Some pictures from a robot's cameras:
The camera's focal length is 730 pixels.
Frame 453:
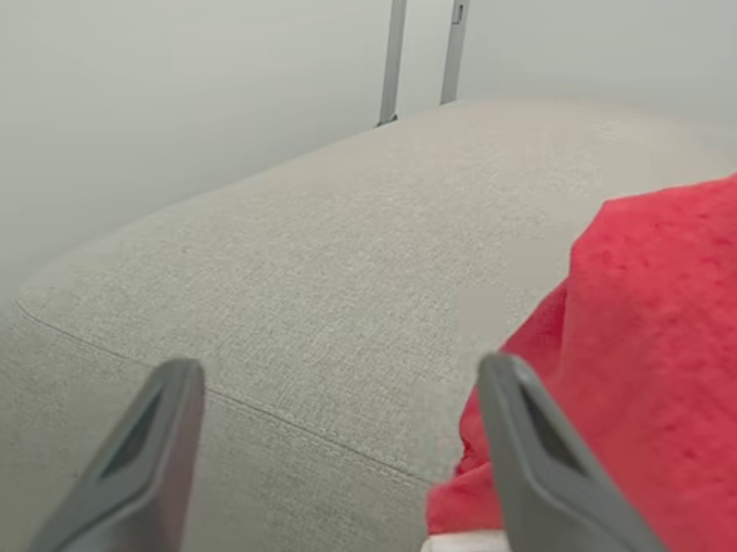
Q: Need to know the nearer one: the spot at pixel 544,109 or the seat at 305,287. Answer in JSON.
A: {"answer": "seat at 305,287"}
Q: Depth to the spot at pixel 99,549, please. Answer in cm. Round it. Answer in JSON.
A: {"answer_cm": 7}
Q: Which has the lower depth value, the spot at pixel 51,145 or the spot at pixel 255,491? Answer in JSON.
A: {"answer": "spot at pixel 255,491"}
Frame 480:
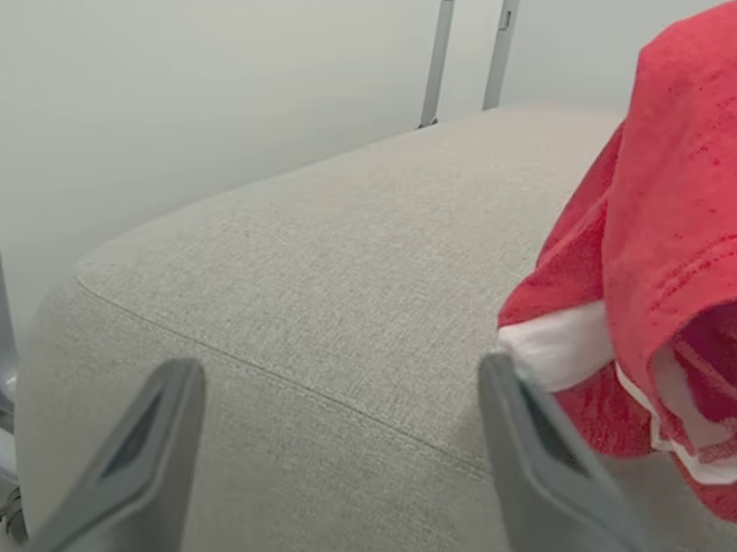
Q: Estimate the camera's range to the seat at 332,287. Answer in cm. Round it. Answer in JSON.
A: {"answer_cm": 44}
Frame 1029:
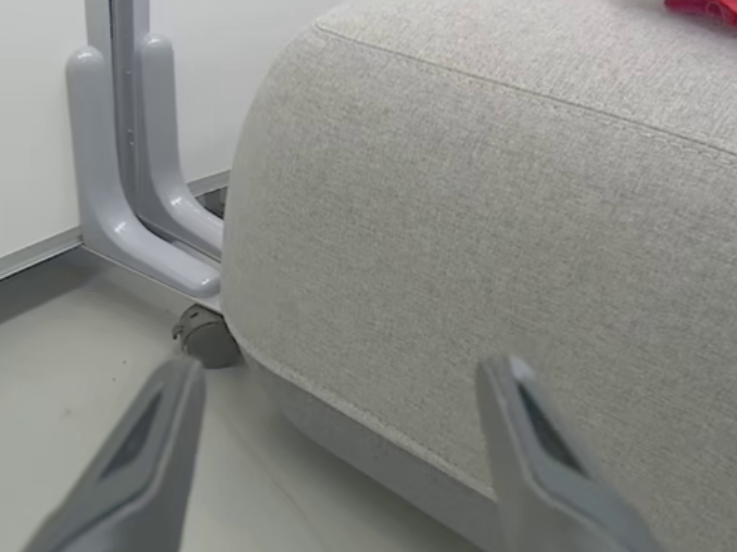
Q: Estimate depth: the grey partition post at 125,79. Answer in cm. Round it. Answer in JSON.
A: {"answer_cm": 68}
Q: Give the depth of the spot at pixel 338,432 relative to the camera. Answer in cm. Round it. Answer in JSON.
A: {"answer_cm": 49}
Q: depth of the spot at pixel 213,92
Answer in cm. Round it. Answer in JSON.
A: {"answer_cm": 78}
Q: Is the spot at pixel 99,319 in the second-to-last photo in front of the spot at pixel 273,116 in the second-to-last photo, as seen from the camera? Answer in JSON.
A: {"answer": true}
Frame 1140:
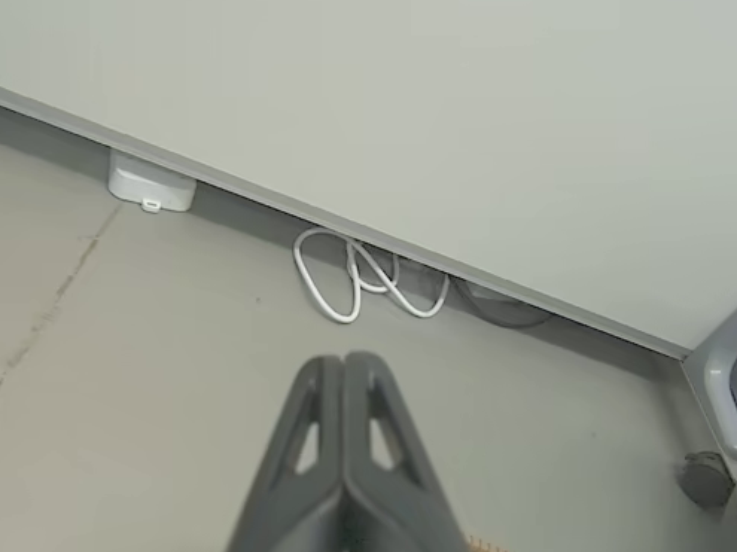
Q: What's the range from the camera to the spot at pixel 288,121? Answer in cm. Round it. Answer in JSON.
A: {"answer_cm": 75}
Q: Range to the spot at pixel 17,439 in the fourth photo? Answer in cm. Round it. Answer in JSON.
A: {"answer_cm": 55}
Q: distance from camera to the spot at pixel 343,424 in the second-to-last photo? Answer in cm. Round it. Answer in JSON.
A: {"answer_cm": 48}
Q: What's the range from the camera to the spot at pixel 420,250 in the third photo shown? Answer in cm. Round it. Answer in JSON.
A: {"answer_cm": 38}
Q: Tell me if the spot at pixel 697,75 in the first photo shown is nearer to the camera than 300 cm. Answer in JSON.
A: {"answer": true}
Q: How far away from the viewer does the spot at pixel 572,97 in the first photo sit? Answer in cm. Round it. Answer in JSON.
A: {"answer_cm": 124}
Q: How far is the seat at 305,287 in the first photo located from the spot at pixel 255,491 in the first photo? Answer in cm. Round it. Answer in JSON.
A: {"answer_cm": 14}
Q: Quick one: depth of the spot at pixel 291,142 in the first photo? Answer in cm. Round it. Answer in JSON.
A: {"answer_cm": 128}
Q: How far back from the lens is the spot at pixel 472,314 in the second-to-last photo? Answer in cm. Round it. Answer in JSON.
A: {"answer_cm": 37}
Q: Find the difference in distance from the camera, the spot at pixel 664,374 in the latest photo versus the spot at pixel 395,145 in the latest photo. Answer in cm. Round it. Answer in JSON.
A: {"answer_cm": 24}
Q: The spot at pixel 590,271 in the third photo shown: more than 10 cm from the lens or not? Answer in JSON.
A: {"answer": true}
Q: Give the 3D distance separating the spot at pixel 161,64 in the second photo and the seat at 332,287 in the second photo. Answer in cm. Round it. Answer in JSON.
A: {"answer_cm": 55}
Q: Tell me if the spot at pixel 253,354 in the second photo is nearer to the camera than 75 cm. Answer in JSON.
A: {"answer": true}
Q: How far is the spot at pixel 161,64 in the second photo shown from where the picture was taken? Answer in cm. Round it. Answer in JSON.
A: {"answer_cm": 87}
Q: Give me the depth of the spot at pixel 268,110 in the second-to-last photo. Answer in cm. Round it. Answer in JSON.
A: {"answer_cm": 44}
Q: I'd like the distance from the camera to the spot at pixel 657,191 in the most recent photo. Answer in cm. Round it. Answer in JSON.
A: {"answer_cm": 78}
